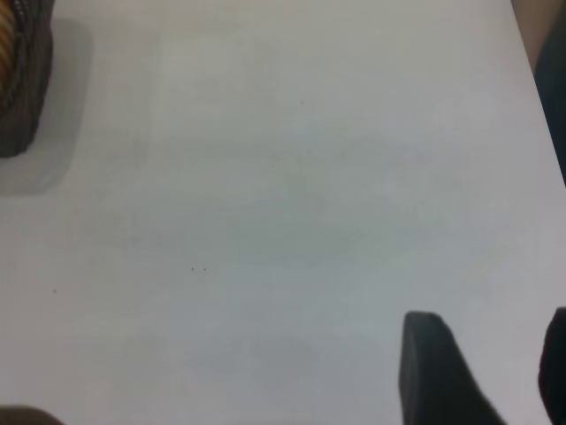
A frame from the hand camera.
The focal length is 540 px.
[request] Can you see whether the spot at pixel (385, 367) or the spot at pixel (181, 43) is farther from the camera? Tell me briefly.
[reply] My answer is the spot at pixel (181, 43).
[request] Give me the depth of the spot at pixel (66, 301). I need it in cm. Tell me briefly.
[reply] I'd estimate 42.2cm.
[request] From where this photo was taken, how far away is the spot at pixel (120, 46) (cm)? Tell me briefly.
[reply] Close to 53.6cm.
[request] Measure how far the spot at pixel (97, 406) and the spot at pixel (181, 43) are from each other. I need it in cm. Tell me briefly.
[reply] About 34.7cm.
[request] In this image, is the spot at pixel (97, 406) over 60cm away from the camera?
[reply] Nope.
